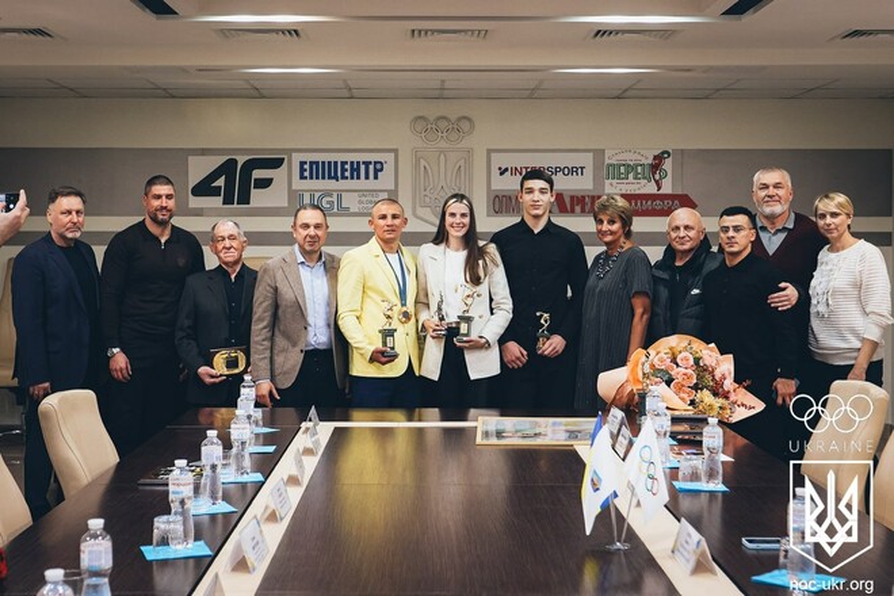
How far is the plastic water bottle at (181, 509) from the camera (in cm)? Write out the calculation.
Endpoints: (180, 459), (182, 547)
Physical span ≈ 21.5 cm
Span in the image = sqrt((182 - 180)^2 + (547 - 459)^2) = 88 px
Focal length ≈ 1080 px
Depth = focal length * physical span / span in the image = 1080 * 21.5 / 88 = 263.9 cm
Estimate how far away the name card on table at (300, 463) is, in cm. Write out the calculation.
Endpoints: (295, 448), (304, 484)
Physical span ≈ 12.0 cm
Span in the image = sqrt((304 - 295)^2 + (484 - 448)^2) = 37 px
Depth = focal length * physical span / span in the image = 1080 * 12.0 / 37 = 350.3 cm
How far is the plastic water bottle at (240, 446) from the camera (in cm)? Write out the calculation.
Endpoints: (239, 411), (242, 475)
Physical span ≈ 20.7 cm
Span in the image = sqrt((242 - 239)^2 + (475 - 411)^2) = 64 px
Depth = focal length * physical span / span in the image = 1080 * 20.7 / 64 = 349.3 cm
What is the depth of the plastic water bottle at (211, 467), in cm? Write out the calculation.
Endpoints: (212, 429), (210, 505)
Physical span ≈ 21.5 cm
Span in the image = sqrt((212 - 210)^2 + (505 - 429)^2) = 76 px
Depth = focal length * physical span / span in the image = 1080 * 21.5 / 76 = 305.5 cm
